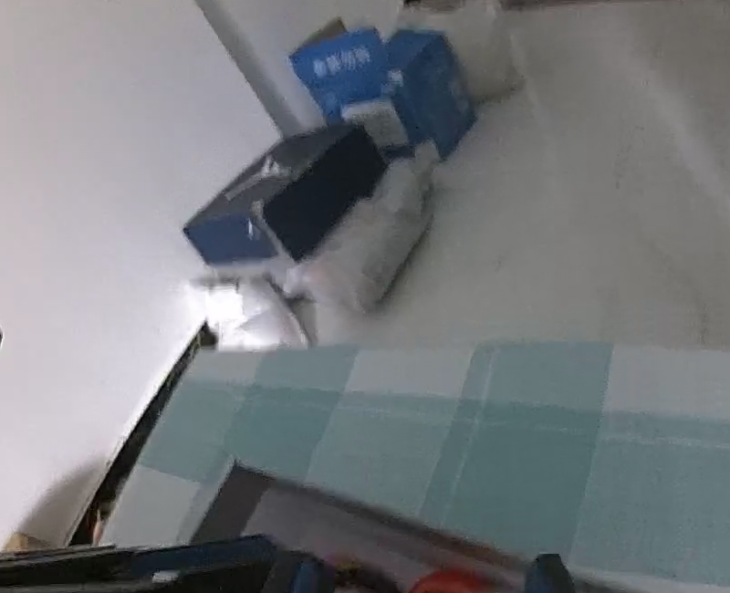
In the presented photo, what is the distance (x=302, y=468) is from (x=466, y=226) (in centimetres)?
89.0

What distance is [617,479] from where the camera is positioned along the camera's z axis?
201 millimetres

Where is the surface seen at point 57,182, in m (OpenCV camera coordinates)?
(-0.558, -0.233, 0.910)

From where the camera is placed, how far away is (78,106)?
3.032 feet

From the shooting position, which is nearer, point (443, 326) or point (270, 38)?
point (443, 326)

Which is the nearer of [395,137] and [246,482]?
[246,482]

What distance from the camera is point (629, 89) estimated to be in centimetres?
127.6

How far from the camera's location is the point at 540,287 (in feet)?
2.96

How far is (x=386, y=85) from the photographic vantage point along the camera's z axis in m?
1.23

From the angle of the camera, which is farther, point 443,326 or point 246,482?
point 443,326

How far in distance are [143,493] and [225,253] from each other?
2.584 ft

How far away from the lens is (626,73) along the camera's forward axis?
53.10 inches

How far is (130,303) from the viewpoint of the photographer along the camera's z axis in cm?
102.9

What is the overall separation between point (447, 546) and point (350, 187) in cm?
96.6

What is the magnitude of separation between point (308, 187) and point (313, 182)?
0.01 meters

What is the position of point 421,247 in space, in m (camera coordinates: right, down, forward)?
(0.110, -0.099, 1.121)

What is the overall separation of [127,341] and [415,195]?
0.63 m

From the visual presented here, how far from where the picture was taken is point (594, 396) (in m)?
0.23

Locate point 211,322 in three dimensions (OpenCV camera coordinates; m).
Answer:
(-0.307, 0.044, 1.098)

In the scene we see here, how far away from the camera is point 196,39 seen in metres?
1.11

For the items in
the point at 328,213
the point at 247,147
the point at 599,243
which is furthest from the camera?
the point at 247,147

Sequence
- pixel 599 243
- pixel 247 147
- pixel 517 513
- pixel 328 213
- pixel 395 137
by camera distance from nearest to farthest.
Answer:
pixel 517 513 < pixel 599 243 < pixel 328 213 < pixel 247 147 < pixel 395 137

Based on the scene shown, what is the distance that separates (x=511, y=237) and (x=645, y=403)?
83.9 cm
